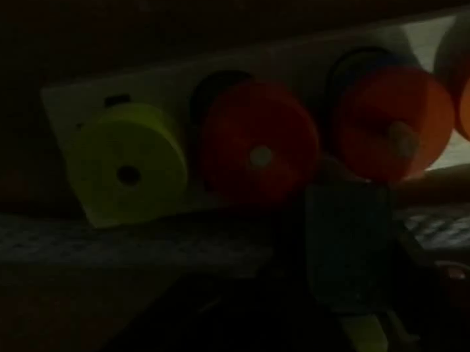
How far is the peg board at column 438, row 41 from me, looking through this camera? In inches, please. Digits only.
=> 6.1
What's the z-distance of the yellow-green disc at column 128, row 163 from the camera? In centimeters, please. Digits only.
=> 14.6
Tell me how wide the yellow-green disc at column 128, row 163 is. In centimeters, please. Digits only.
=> 3.6
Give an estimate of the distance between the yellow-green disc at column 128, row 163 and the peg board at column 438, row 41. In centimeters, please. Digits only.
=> 10.5
